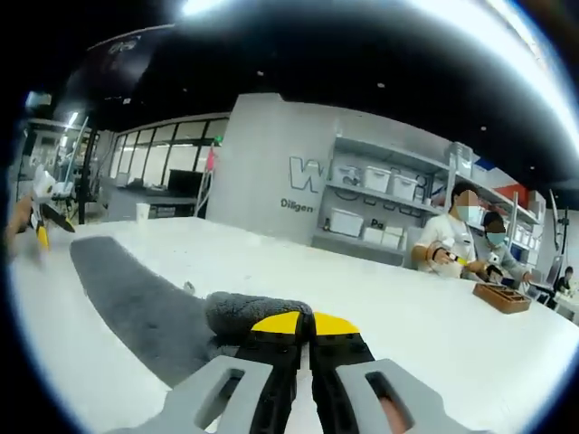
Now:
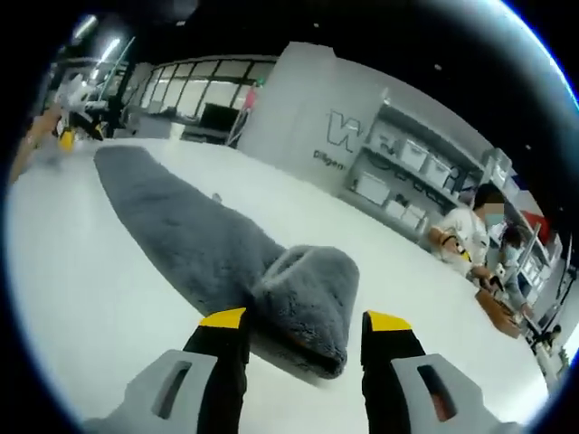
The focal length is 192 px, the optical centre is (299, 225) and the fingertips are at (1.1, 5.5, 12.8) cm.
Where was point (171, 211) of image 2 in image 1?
[148, 312]
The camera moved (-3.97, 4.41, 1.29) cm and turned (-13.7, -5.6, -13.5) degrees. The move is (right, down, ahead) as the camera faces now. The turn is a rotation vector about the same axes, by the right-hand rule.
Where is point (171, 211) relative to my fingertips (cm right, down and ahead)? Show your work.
Match in image 1: (148, 312)
Lens distortion: too large to triangulate
Estimated depth ≈ 21.8 cm
Right of the camera ≈ -17.4 cm
Down from the camera ≈ -2.0 cm
From the fingertips = (right, down, depth) - fingertips = (-17.4, -2.0, 21.8) - (1.1, 5.5, 12.8) = (-18.5, -7.5, 9.0) cm
Between the fingers? no
